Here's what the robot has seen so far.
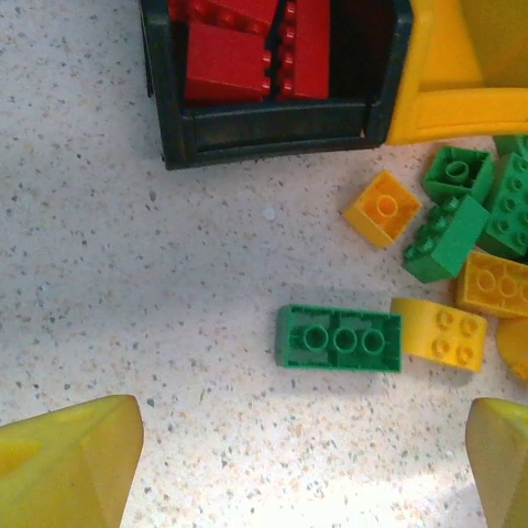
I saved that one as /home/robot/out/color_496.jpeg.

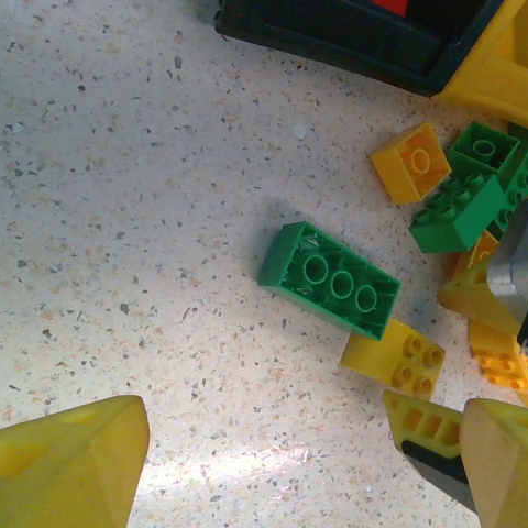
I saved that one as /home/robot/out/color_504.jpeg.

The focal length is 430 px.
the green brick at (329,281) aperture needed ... 3 cm
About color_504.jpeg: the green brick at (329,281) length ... 7 cm
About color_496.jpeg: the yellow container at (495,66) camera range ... 29 cm
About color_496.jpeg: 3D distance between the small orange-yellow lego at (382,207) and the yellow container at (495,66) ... 14 cm
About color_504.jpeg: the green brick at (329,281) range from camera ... 19 cm
